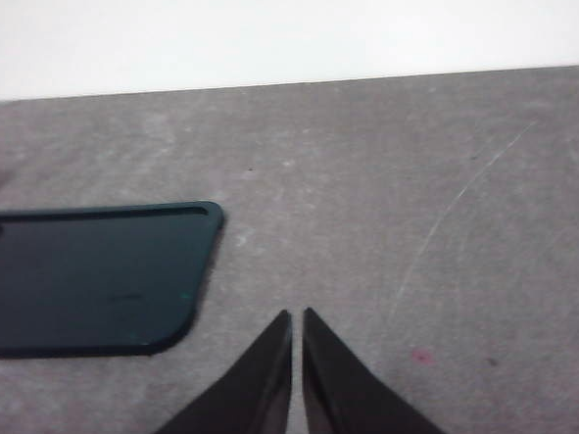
Which one is closer up, the surface at (9, 372) or the surface at (68, 85)? Use a full sentence.
In this photo, of the surface at (9, 372) and the surface at (68, 85), the one closer to the camera is the surface at (9, 372).
What distance is the surface at (503, 59) from the camera at? No need to be exact. Use a full sentence.
The distance between the lens and the surface at (503, 59) is 66 cm.
How far are the surface at (503, 59) and the surface at (461, 168) from each other? No need to be exact. Use a full sentence.
The segment joining the surface at (503, 59) and the surface at (461, 168) has a length of 33 cm.
Tell me the distance between the camera and the surface at (461, 168). No need to be exact. Use a full sentence.
In camera coordinates, the surface at (461, 168) has a depth of 43 cm.
